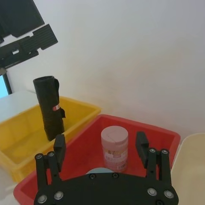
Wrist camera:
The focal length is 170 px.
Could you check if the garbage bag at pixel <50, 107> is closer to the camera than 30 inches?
yes
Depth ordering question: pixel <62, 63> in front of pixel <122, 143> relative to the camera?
no
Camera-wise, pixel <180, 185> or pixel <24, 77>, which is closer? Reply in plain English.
Pixel <180, 185> is the nearer one.
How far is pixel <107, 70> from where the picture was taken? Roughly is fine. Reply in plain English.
Close to 18 inches.
